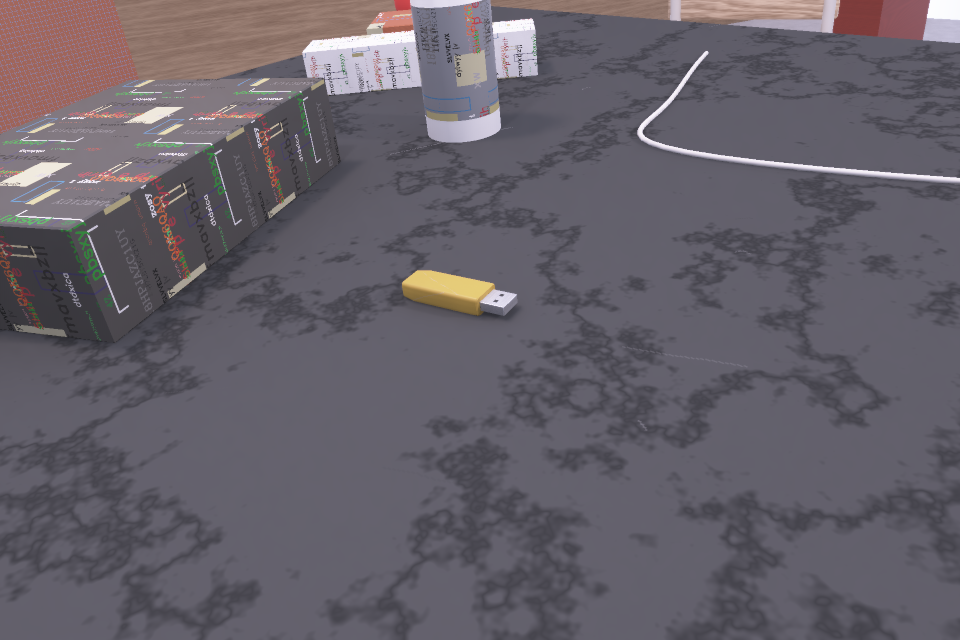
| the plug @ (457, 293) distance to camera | 0.34 m |
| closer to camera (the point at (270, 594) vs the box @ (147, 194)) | the point at (270, 594) |
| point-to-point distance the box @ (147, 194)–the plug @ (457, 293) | 0.15 m |
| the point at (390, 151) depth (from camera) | 0.53 m |
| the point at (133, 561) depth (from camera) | 0.24 m |
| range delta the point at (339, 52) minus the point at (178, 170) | 0.28 m |
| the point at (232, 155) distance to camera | 0.41 m |
